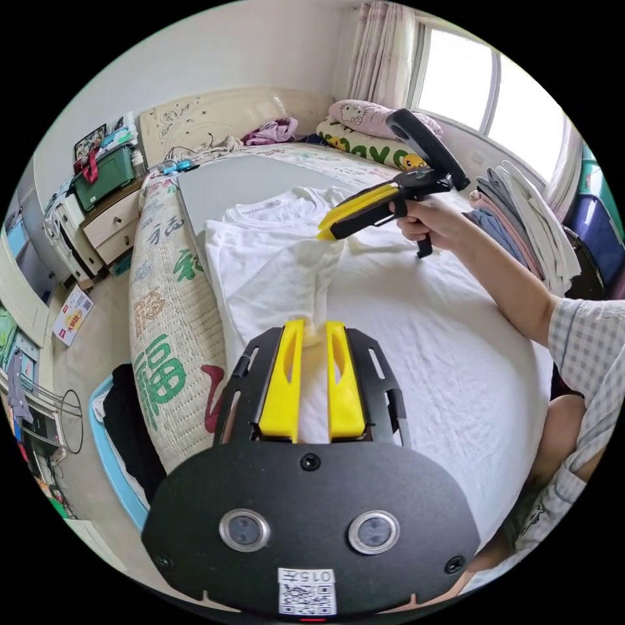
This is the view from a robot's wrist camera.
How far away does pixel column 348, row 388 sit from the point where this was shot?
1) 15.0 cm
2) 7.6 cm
2
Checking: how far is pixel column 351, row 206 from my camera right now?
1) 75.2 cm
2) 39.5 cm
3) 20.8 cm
3
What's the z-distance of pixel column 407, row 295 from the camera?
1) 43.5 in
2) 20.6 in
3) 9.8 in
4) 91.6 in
3
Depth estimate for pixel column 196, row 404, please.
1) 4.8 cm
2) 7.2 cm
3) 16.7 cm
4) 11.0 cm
3
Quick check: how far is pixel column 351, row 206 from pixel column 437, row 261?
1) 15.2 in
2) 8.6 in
2
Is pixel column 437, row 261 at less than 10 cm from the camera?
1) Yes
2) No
2
